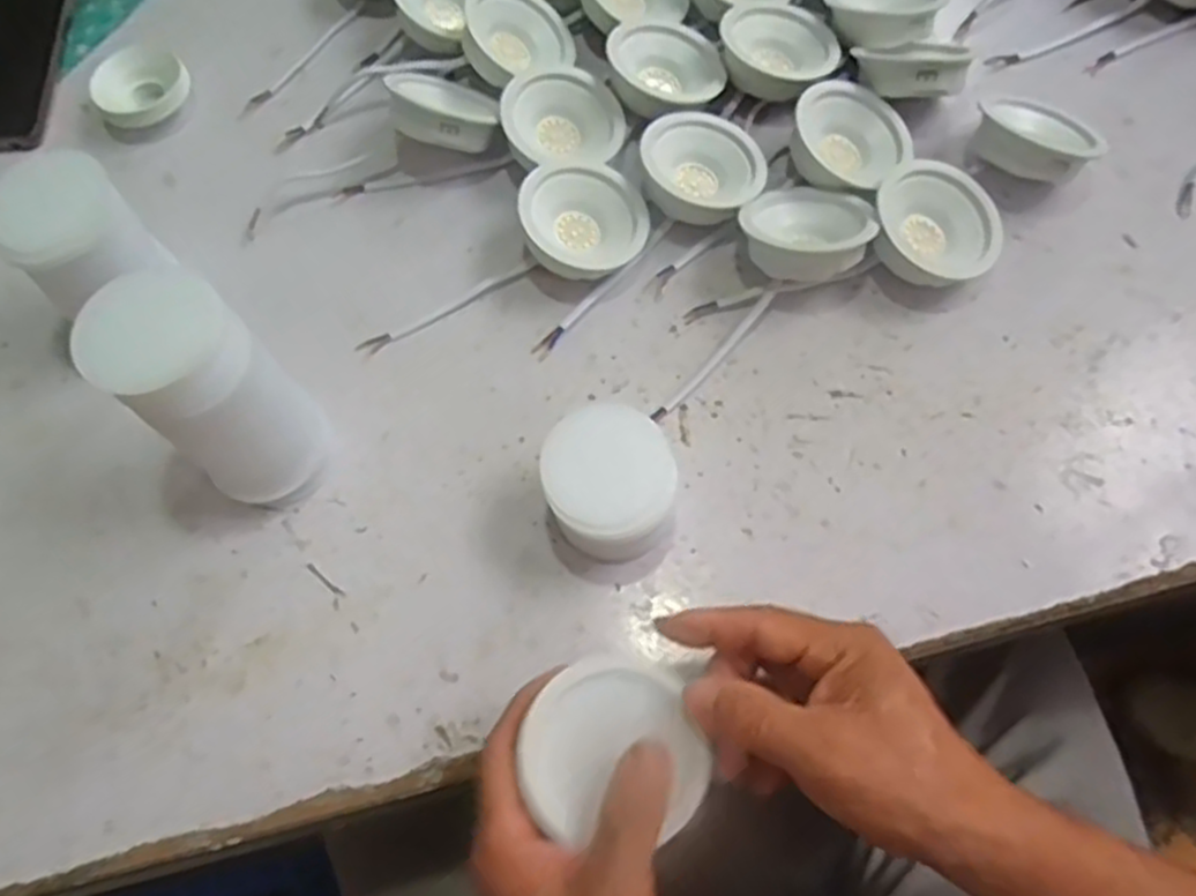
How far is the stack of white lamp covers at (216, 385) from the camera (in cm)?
41.7
